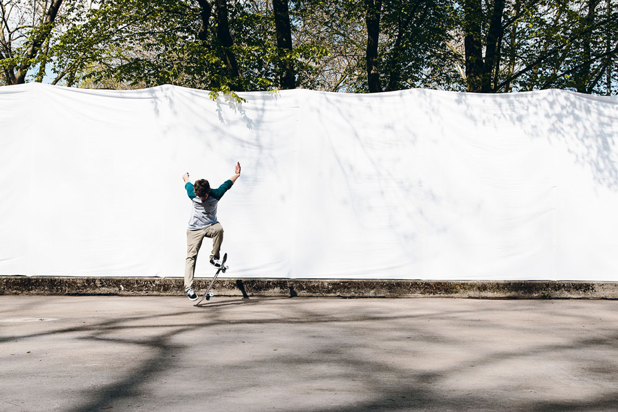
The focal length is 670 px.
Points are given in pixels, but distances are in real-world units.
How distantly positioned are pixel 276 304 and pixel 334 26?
14.7 metres

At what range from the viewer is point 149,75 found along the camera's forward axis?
1480 centimetres

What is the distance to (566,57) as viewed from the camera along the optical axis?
1577cm

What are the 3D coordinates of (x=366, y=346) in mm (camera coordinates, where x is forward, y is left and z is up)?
(5961, -506, -1247)

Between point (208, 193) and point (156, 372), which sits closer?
point (156, 372)

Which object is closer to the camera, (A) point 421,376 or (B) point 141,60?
(A) point 421,376

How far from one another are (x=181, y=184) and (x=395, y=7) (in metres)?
8.98

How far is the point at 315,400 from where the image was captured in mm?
4141

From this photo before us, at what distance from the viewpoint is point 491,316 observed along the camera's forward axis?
7.97 meters

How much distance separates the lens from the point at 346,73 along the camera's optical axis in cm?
2400

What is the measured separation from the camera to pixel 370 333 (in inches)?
263

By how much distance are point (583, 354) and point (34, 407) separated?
432cm

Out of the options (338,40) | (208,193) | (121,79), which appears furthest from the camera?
(338,40)

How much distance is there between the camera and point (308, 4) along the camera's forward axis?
55.5ft

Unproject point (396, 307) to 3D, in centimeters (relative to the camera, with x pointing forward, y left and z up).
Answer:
(860, -112, -130)

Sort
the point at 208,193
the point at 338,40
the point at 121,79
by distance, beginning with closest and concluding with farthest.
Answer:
the point at 208,193 < the point at 121,79 < the point at 338,40

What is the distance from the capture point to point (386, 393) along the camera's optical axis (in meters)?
4.36

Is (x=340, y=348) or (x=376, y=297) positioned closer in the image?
(x=340, y=348)

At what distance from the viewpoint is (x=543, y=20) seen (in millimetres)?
15445

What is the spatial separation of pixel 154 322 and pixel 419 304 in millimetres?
3630

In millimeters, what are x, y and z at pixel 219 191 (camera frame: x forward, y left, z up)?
(8844, 1173, 187)

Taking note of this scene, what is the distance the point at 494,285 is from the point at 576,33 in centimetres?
785

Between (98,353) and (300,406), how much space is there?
227 cm
